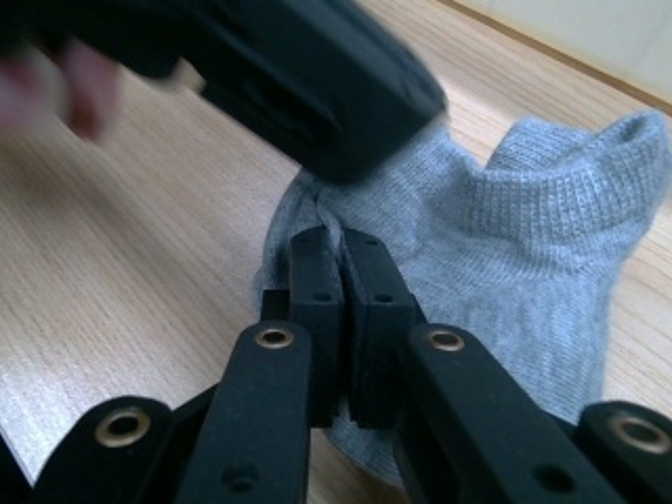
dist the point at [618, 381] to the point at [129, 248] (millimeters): 130
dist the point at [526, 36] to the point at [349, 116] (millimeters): 144
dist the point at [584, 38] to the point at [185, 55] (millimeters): 161
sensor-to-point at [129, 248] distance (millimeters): 123
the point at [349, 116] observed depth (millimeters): 79
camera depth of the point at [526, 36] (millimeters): 188
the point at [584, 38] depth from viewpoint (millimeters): 173
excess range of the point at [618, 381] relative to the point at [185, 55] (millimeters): 48
